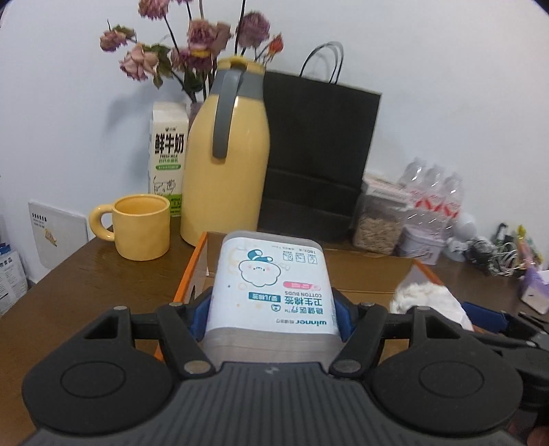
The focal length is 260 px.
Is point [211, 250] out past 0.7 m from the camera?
no

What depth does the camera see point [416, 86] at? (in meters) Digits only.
0.494

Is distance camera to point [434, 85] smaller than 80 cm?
yes

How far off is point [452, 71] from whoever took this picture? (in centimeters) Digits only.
45.6

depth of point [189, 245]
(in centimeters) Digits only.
42.4

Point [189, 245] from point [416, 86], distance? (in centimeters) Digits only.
63.7

